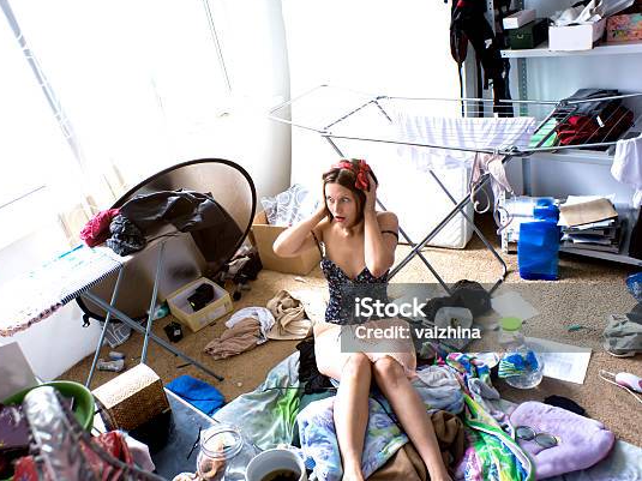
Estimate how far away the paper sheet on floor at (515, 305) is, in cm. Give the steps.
Opposite edges: (496, 293), (526, 320)
Actual span: about 17.7 cm
Span in the image = sqrt((526 - 496)^2 + (320 - 293)^2) = 40 px
Focal length: about 570 px
Distance from the camera = focal length * actual span / span in the image = 570 * 17.7 / 40 = 252.2 cm
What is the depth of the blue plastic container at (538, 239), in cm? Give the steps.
Opposite edges: (538, 198), (538, 280)
Actual span: about 37.0 cm
Span in the image = 280 - 198 = 82 px
Distance from the camera = focal length * actual span / span in the image = 570 * 37.0 / 82 = 257.2 cm
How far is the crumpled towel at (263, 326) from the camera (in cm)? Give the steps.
Opposite edges: (229, 318), (268, 338)
Actual span: about 21.2 cm
Span in the image = sqrt((268 - 229)^2 + (338 - 318)^2) = 44 px
Distance from the camera = focal length * actual span / span in the image = 570 * 21.2 / 44 = 274.6 cm
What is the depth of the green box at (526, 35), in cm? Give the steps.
Opposite edges: (504, 40), (548, 25)
Actual span: about 20.1 cm
Span in the image = sqrt((548 - 504)^2 + (40 - 25)^2) = 46 px
Distance from the camera = focal length * actual span / span in the image = 570 * 20.1 / 46 = 249.1 cm
